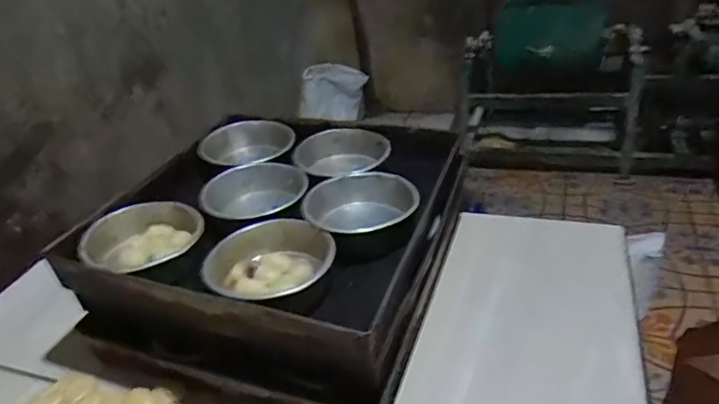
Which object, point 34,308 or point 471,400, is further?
point 34,308

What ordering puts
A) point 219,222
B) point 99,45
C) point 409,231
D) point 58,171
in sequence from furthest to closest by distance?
1. point 99,45
2. point 58,171
3. point 219,222
4. point 409,231

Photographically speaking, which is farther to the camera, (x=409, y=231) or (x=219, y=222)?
(x=219, y=222)

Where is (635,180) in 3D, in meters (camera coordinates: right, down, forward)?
(1.352, -0.104, 2.528)

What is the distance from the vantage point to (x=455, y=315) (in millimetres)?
721

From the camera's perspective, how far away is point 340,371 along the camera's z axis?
0.559m

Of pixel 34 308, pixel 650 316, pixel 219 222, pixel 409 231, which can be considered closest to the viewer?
pixel 409 231

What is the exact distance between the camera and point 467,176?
2910 mm

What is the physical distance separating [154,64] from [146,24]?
12.6cm

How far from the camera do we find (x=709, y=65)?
2235mm

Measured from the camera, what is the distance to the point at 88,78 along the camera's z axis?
1.518m

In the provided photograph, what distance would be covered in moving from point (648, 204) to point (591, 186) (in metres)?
0.286

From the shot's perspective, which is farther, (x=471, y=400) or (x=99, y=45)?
(x=99, y=45)

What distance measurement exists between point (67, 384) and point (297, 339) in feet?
1.259

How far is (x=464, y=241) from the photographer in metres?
0.972

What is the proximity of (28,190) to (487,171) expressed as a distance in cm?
218.2

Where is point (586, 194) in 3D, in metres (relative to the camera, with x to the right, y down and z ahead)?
(1.130, -0.035, 2.570)

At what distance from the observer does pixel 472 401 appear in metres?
0.736

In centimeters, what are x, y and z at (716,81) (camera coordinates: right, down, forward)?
(161.5, -54.5, 233.5)

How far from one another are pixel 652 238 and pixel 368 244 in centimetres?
84.5

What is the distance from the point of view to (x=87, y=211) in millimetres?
1448

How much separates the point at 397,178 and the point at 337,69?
2076 mm

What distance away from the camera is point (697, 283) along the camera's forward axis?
6.270 ft
